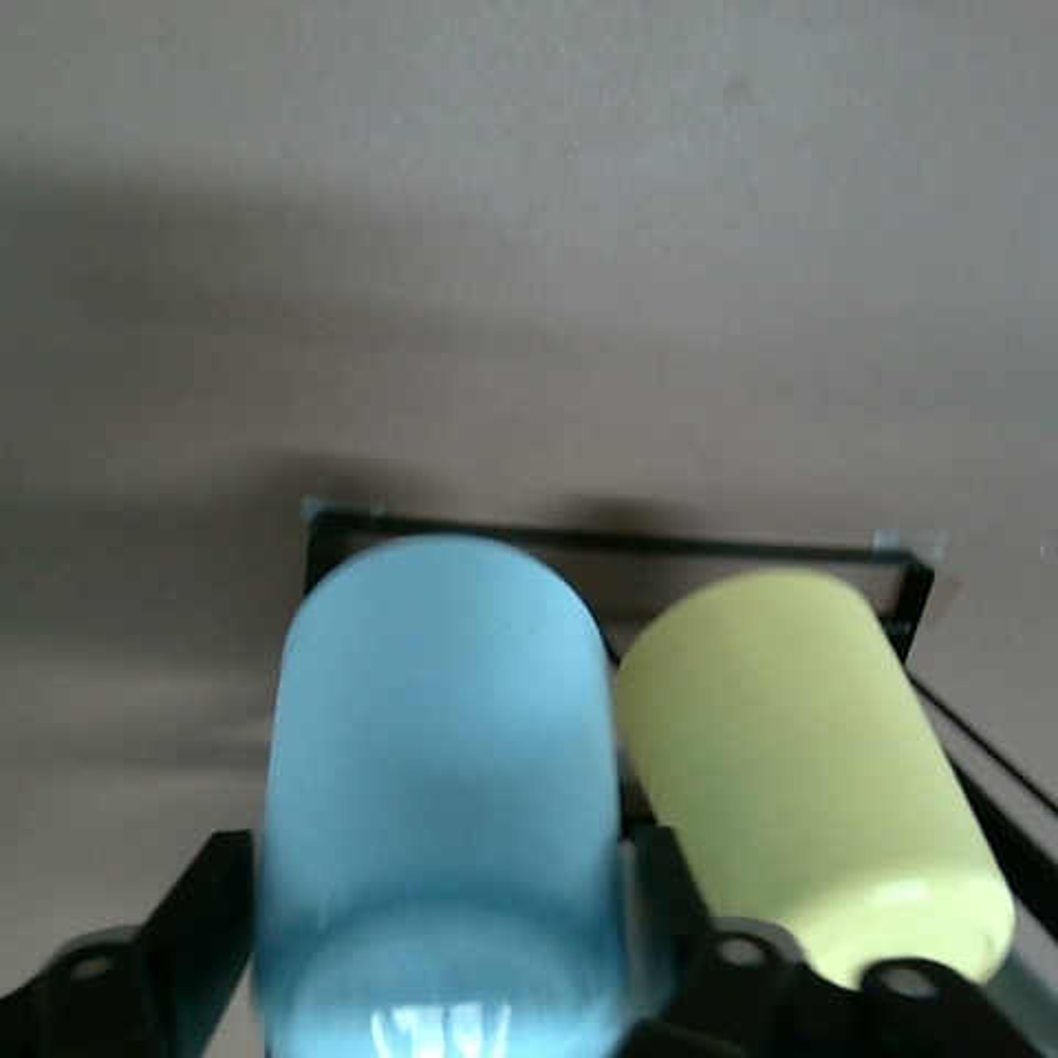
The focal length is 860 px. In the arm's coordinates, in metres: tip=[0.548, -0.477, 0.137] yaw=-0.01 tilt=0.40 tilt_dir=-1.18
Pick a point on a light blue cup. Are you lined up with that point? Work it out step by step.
Light blue cup: at (441, 902)
Going straight down, the gripper lands at: (400, 545)
Error right in the image: about -0.003 m
Error up in the image: about 0.028 m (measured in the arm's xy plane; from this camera angle, the point appears below the landing spot)
Image right, in the arm's axes = (cos(yaw), sin(yaw)) = (cos(-0.01), sin(-0.01)) = (1.000, -0.010)
Image up, in the arm's axes = (-sin(yaw), cos(yaw)) = (0.010, 1.000)
Move = error right * image right + error up * image up = -0.003 * (1.000, -0.010) + 0.028 * (0.010, 1.000) = (-0.003, 0.028) m
Goal = tip + move = (0.548, -0.477) + (-0.003, 0.028) = (0.545, -0.449) m
Distance to move = sqrt((-0.003)^2 + 0.028^2) = 0.028 m
Lined up (within 0.02 m)? 0.028 >= 0.02, so no
